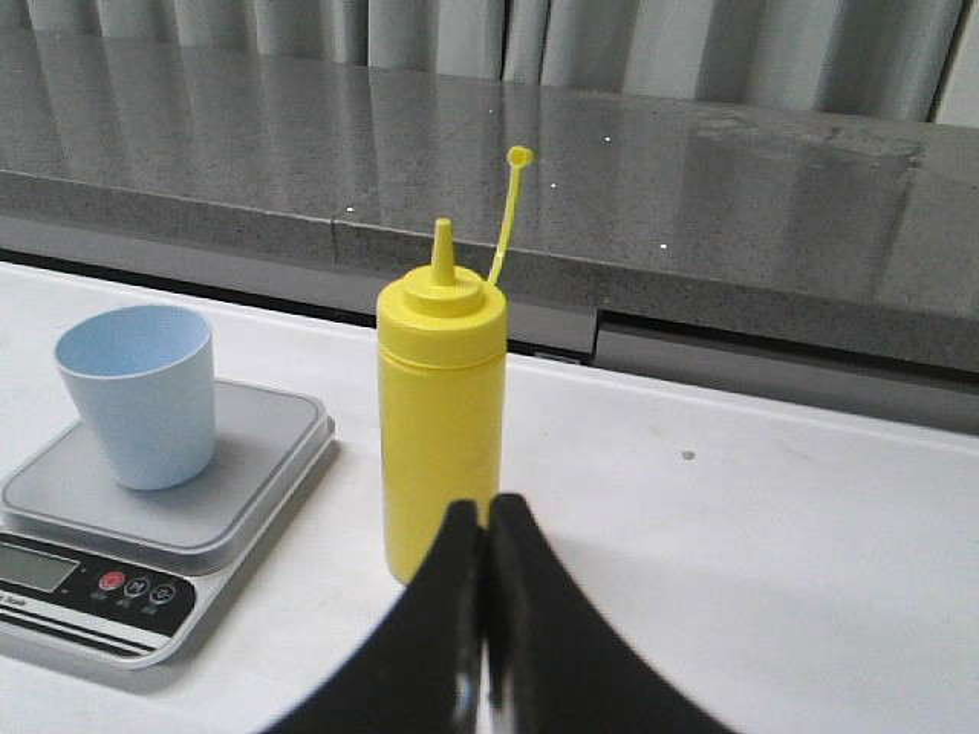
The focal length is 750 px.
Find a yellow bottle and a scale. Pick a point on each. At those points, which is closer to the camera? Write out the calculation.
Yellow bottle: pixel (439, 314), depth ≈ 33.4 cm
Scale: pixel (113, 569), depth ≈ 37.9 cm
Comparison: 33.4 < 37.9
Closer: yellow bottle
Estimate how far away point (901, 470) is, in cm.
51.3
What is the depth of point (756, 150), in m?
0.85
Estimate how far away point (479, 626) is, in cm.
8.6
